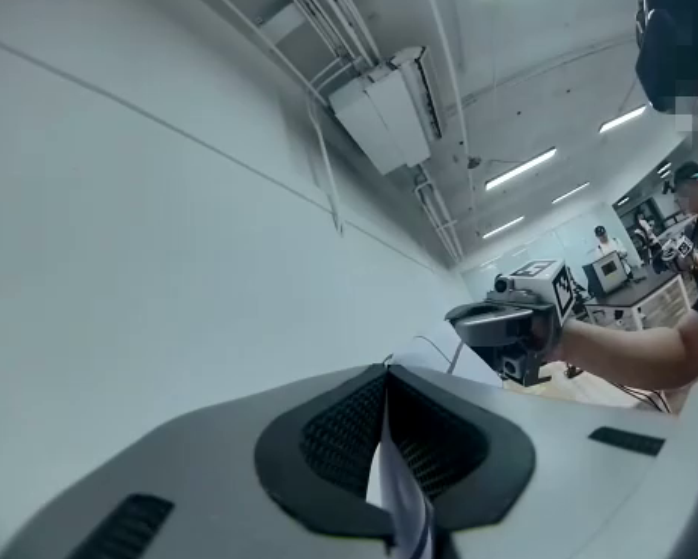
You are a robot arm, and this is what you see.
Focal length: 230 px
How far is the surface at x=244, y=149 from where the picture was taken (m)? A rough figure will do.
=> 0.7
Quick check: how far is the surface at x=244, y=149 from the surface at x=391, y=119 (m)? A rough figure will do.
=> 1.3
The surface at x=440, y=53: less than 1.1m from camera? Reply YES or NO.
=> NO
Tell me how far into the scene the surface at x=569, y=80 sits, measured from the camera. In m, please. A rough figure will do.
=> 1.6
